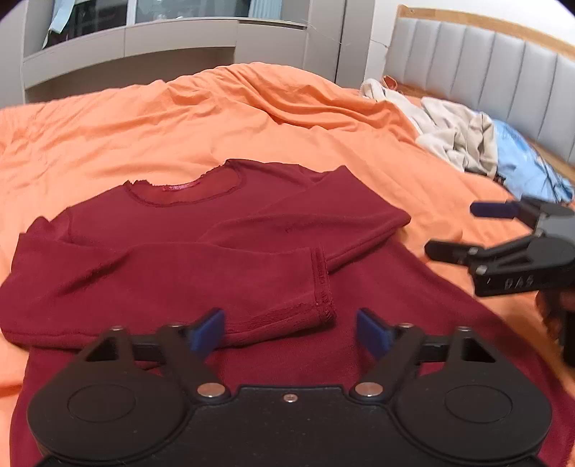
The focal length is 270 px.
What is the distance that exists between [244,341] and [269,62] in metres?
1.770

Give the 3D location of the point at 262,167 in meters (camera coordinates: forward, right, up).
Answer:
(0.397, -0.046, 0.124)

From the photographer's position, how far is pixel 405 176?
42.5 centimetres

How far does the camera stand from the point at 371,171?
1.451 ft

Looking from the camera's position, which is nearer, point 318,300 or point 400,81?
point 318,300

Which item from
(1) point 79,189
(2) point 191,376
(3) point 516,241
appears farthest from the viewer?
(1) point 79,189

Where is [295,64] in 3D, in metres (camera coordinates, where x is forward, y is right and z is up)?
(1.487, 0.020, 1.224)

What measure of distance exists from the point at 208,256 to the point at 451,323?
21.5 cm

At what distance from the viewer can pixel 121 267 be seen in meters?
0.212

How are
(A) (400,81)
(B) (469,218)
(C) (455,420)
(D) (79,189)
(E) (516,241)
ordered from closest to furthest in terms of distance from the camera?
(C) (455,420) → (E) (516,241) → (D) (79,189) → (B) (469,218) → (A) (400,81)

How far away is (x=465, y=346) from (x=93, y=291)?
0.862ft

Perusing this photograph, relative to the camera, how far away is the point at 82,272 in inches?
7.75

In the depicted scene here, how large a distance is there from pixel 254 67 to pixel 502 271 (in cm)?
82.8

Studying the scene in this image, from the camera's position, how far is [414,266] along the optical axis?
0.835 feet

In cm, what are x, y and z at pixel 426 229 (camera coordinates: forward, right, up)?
(34.0, 18.5, 2.7)

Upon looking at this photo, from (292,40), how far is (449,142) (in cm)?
138.0

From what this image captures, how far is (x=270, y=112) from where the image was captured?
68.3 centimetres

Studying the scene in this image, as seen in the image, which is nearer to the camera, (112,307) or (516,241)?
(516,241)

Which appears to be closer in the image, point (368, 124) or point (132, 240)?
point (132, 240)

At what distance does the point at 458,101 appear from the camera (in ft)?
3.037

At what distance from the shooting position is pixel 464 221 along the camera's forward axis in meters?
0.381

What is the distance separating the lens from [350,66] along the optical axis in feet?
5.330

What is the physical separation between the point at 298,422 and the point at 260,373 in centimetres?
10.1
